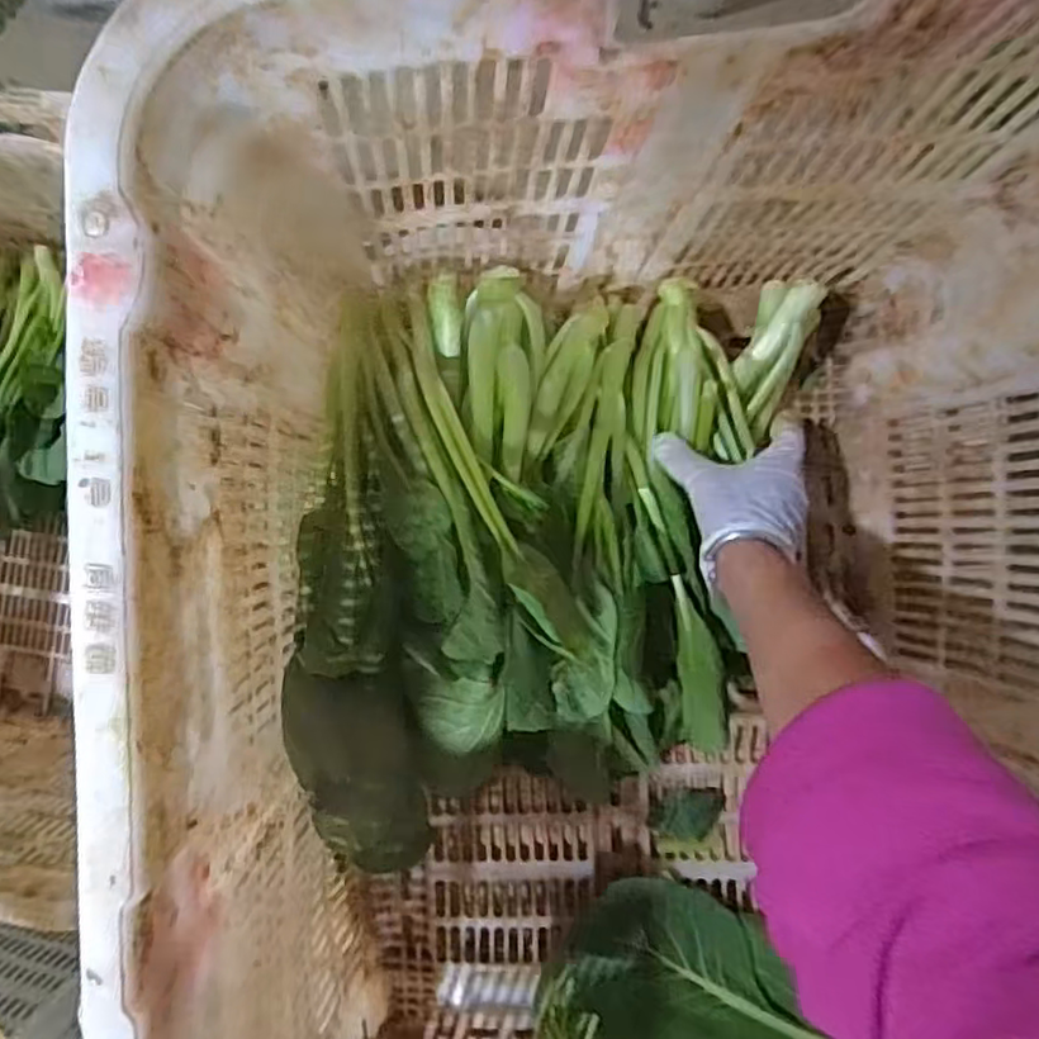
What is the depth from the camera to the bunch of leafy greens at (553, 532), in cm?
52.1
